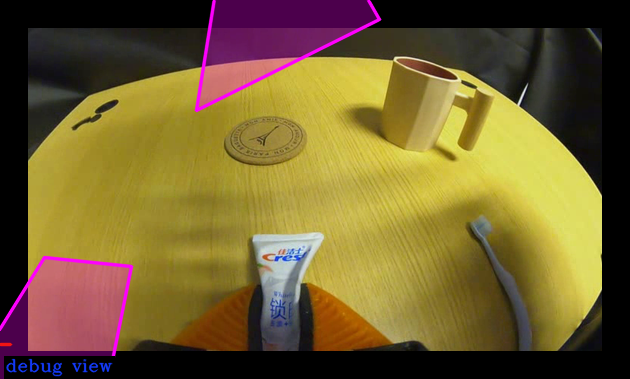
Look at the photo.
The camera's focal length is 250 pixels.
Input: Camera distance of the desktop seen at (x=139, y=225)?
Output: about 170 millimeters
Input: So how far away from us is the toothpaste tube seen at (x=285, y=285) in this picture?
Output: about 134 millimeters
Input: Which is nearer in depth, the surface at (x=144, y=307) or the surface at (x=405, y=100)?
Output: the surface at (x=144, y=307)
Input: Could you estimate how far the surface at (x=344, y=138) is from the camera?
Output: about 278 millimeters
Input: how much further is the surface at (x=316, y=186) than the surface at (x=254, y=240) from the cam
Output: about 53 millimeters
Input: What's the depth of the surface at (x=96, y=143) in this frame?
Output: about 243 millimeters
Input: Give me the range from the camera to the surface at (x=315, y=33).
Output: about 444 millimeters
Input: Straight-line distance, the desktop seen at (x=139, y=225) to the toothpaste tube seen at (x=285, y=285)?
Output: about 142 millimeters
